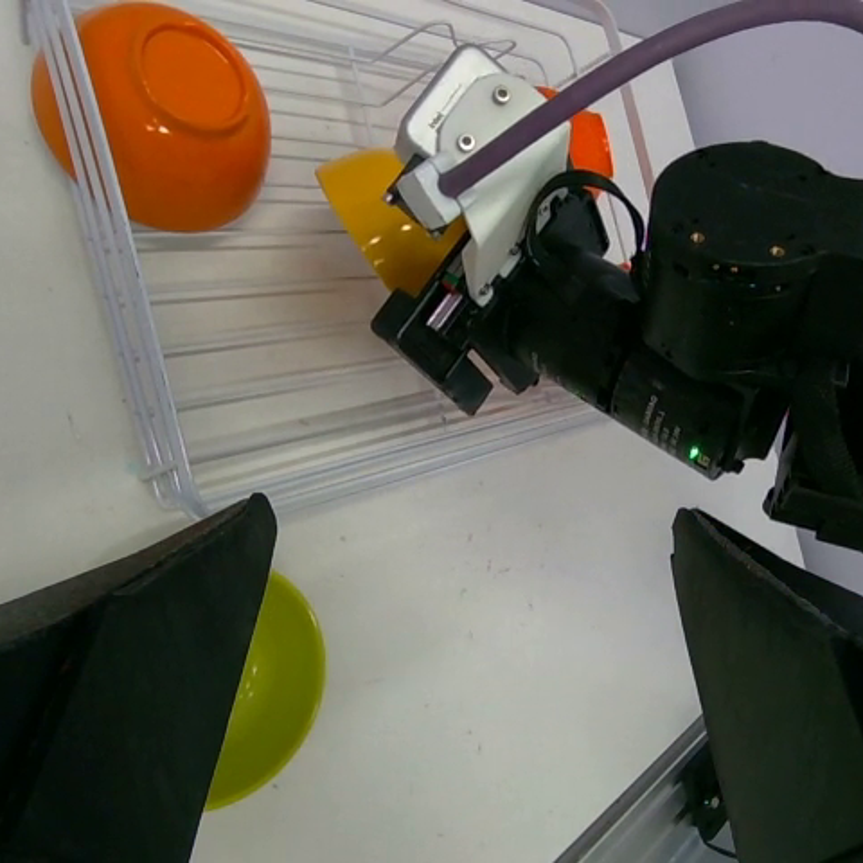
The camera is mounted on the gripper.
### Moving the orange bowl @ (180,97) away from the photo's centre by pulling: which side is the puller on, right or left?
left

### In a left-right mirrored copy of this photo, which side shows the orange bowl @ (180,97), left or right?
right

### If an object at the centre and the yellow-green bowl @ (283,675) were listed from left to right, would the yellow-green bowl @ (283,675) be listed after or before the centre object?
before

